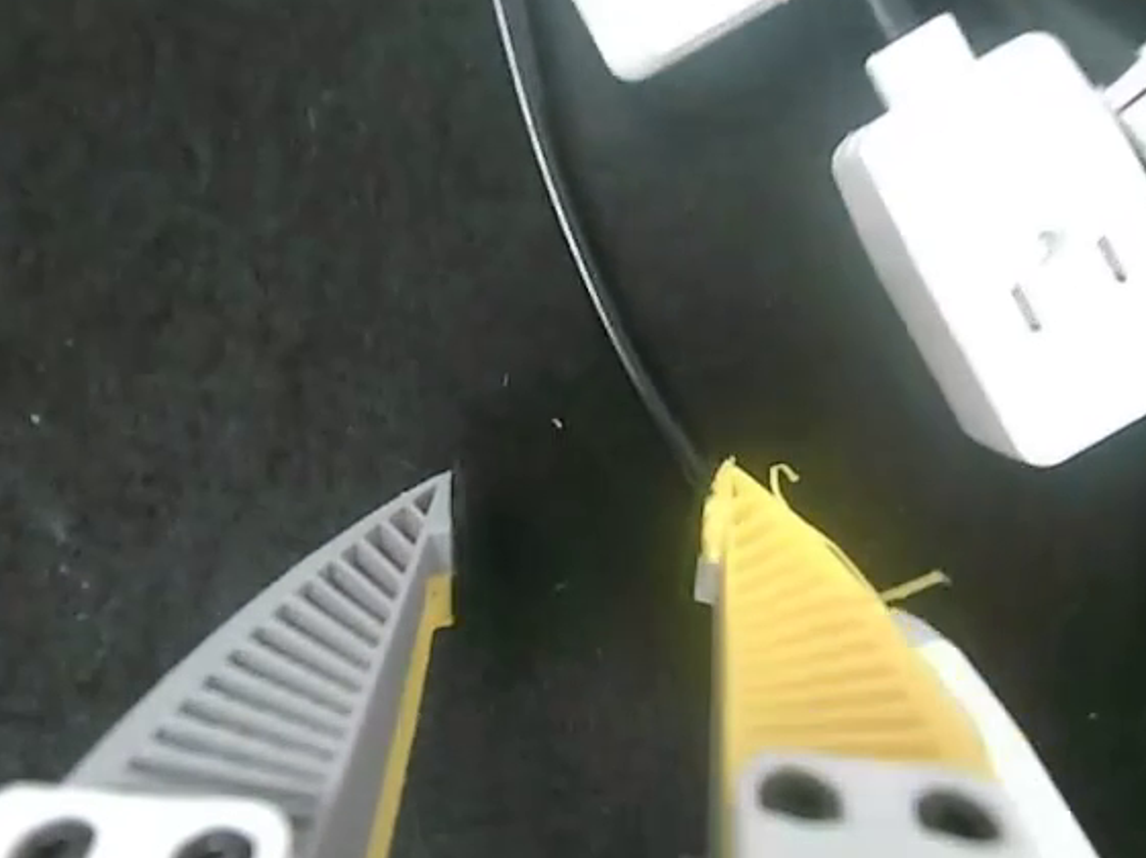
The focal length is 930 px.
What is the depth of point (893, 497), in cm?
13.4
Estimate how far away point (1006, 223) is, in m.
0.11
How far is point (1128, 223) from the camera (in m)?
0.11
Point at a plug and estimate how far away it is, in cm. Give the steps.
Location: (1044, 284)
Edge pixels: (909, 36), (1127, 424)
Size in the image = √((1127 - 909)² + (424 - 36)²) = 445 px
Physical size ≈ 5.4 cm
Depth = focal length × physical size / size in the image = 930 × 5.4 / 445 = 11.3 cm
